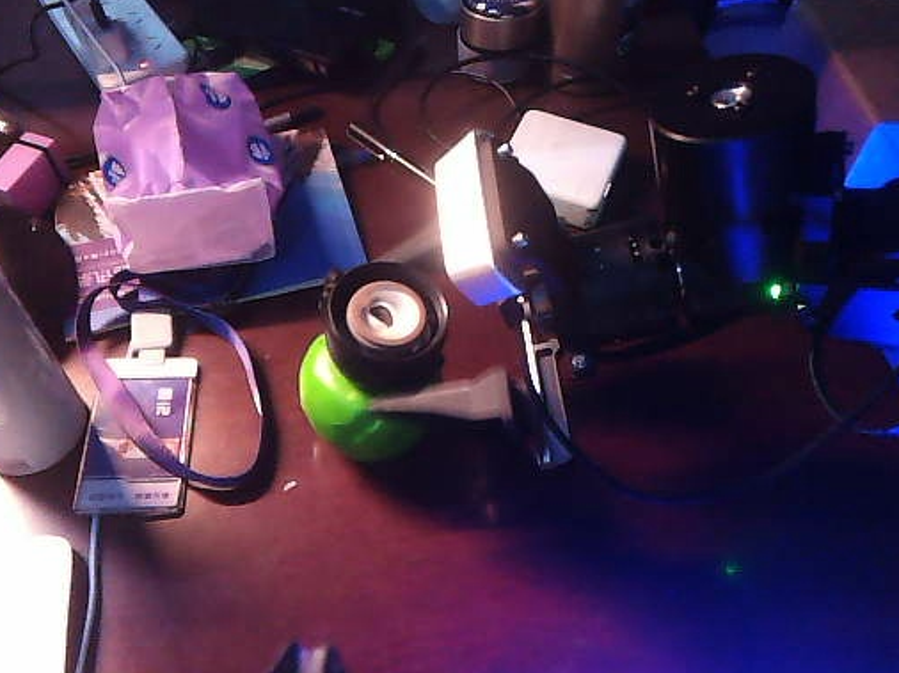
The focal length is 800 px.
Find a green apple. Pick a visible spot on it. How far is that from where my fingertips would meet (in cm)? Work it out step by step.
Where the fingertips would meet: pixel (309, 659), depth ≈ 9.5 cm
Green apple: pixel (345, 411), depth ≈ 42.7 cm
Ahead = object depth - fingertip depth = 42.7 - 9.5 = 33.2 cm
Right of the fingertips ≈ -1.3 cm
Down from the fingertips ≈ 0.2 cm
Distance = sqrt(ahead^2 + right^2 + down^2) = sqrt(33.2^2 + (-1.3)^2 + 0.2^2) = 33.2 cm
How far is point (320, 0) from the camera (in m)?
0.702
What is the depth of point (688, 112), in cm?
32.3
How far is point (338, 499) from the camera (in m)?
0.466
